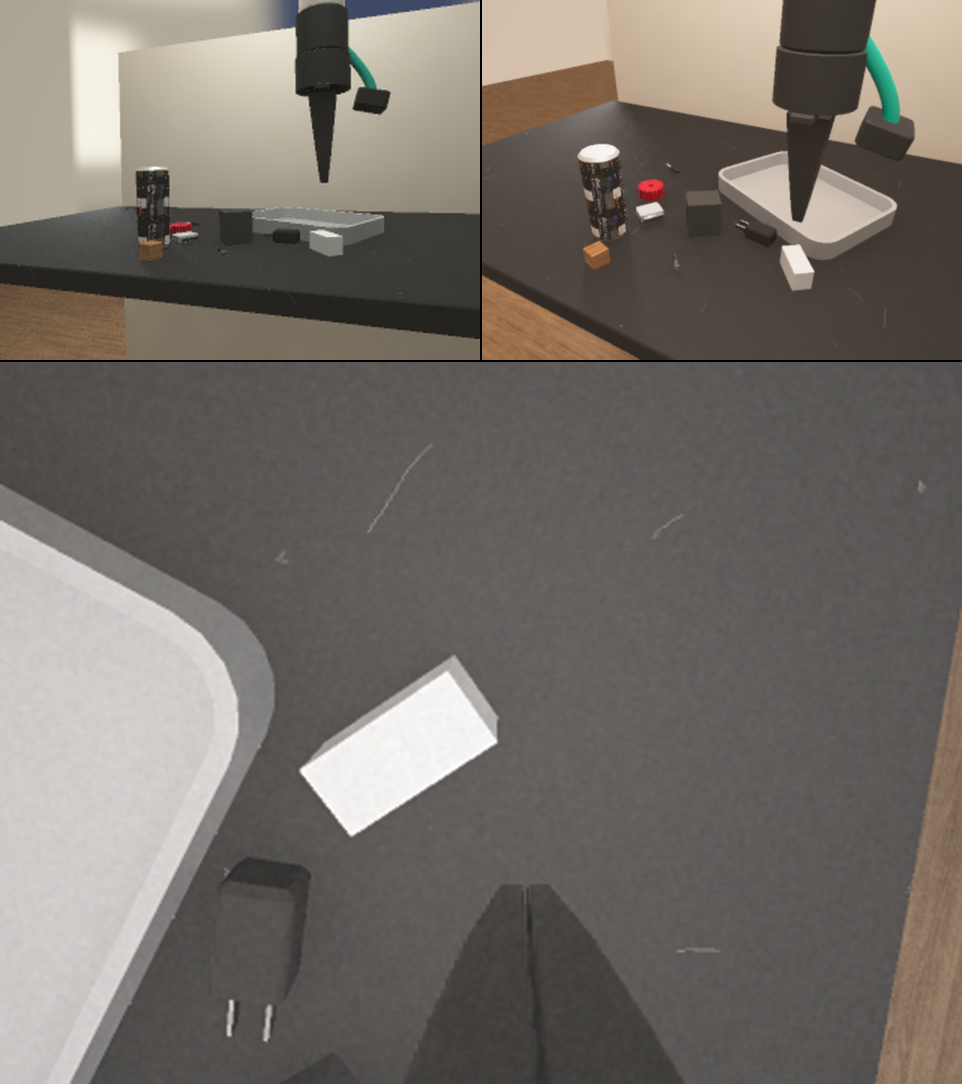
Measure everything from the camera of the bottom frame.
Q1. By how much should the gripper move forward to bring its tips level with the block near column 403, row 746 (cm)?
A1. 7.9 cm

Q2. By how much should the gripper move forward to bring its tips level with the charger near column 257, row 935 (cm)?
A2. 8.5 cm

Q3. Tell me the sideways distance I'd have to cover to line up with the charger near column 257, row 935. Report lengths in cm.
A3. 8.1 cm left

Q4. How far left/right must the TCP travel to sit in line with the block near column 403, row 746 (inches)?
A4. 1.3 in left

